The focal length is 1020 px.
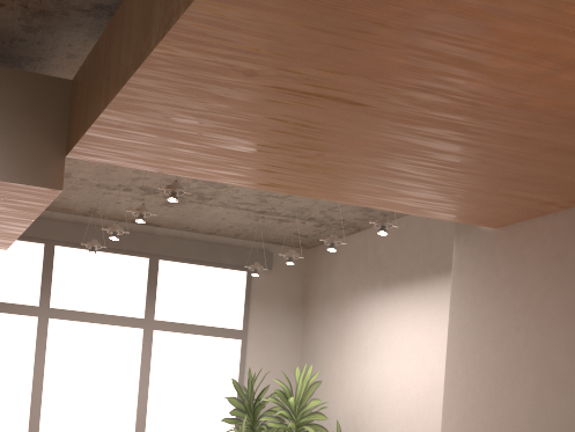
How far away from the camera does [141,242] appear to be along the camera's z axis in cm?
990

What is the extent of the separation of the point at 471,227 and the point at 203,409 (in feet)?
14.2

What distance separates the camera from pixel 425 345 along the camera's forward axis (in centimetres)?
816

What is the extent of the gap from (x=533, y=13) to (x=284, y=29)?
792 millimetres

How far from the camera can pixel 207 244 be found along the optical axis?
1016 cm

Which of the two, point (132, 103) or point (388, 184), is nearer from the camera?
point (132, 103)

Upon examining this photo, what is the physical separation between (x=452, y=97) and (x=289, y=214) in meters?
5.09

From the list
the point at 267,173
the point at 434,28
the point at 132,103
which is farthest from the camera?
the point at 267,173

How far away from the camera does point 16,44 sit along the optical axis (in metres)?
5.53

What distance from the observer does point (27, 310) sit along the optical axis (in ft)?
30.8

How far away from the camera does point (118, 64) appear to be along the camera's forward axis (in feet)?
14.2

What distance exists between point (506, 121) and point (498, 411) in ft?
7.24

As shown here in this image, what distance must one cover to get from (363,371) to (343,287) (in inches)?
38.7

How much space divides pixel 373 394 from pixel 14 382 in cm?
330

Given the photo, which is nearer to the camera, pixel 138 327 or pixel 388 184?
pixel 388 184

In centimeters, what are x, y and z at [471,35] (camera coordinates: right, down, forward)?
(59, -57, 347)

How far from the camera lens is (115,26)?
449 centimetres

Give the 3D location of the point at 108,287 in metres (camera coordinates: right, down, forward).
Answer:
(-1.71, 0.68, 9.73)

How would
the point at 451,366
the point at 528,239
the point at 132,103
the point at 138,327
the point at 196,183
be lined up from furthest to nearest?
the point at 138,327, the point at 196,183, the point at 451,366, the point at 528,239, the point at 132,103

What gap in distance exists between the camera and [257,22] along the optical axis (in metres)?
3.48

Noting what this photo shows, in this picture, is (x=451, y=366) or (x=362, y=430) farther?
(x=362, y=430)

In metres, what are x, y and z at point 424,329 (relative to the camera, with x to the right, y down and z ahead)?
(1.09, 0.91, 8.21)

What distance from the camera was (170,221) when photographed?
32.0 ft
